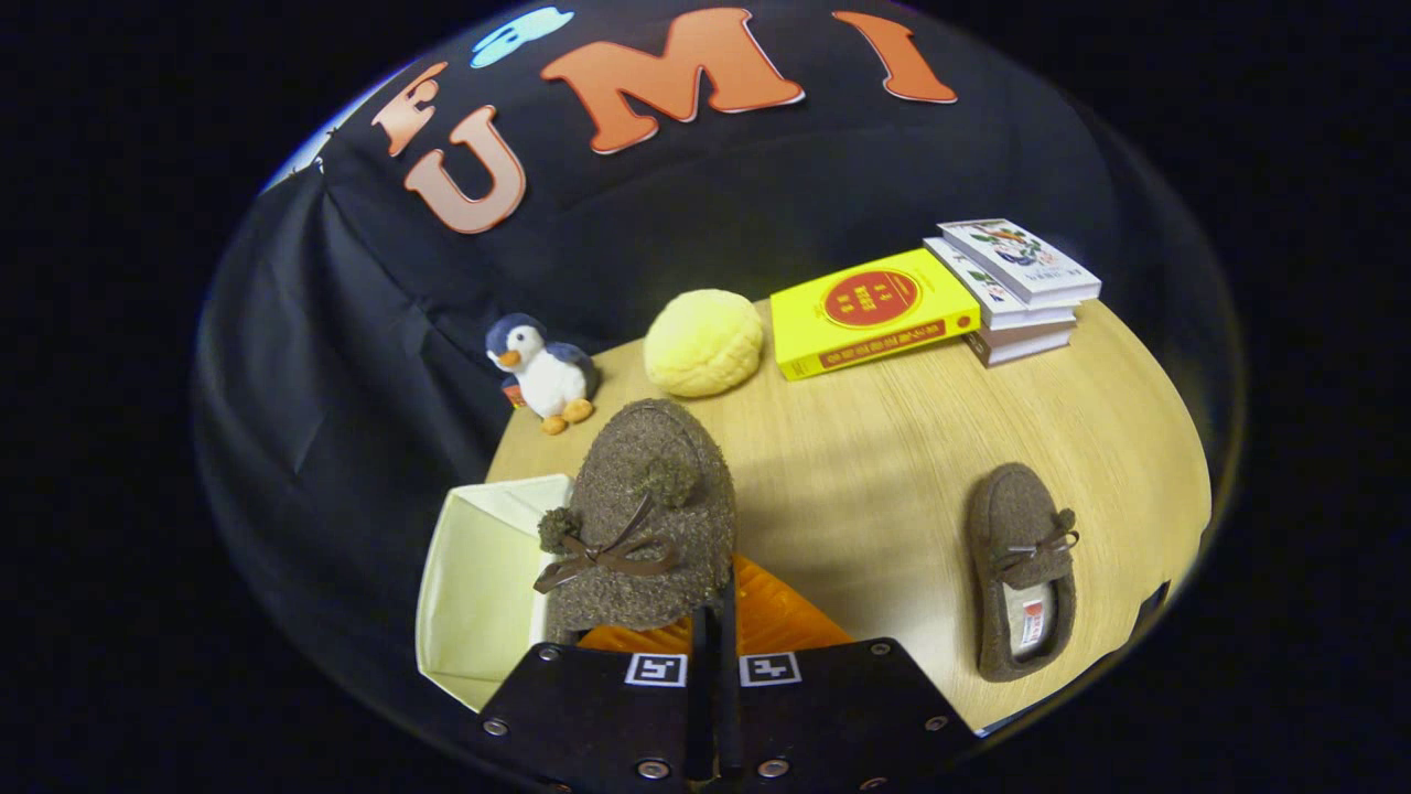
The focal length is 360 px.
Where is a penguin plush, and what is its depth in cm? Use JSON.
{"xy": [542, 373], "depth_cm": 53.3}
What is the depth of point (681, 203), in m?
0.531
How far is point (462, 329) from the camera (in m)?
0.792
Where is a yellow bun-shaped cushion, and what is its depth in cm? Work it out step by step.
Position in the image: (703, 342)
Opposite edges: (641, 350), (765, 337)
Span in the image = √((765 - 641)² + (350 - 337)²) = 125 px
Actual span ≈ 16.4 cm
Depth = focal length · actual span / span in the image = 360 · 16.4 / 125 = 47.2 cm
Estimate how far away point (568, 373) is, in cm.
55.2
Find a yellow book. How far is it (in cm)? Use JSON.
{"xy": [871, 311], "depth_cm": 42.1}
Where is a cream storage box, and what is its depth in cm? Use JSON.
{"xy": [476, 585], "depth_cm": 28.1}
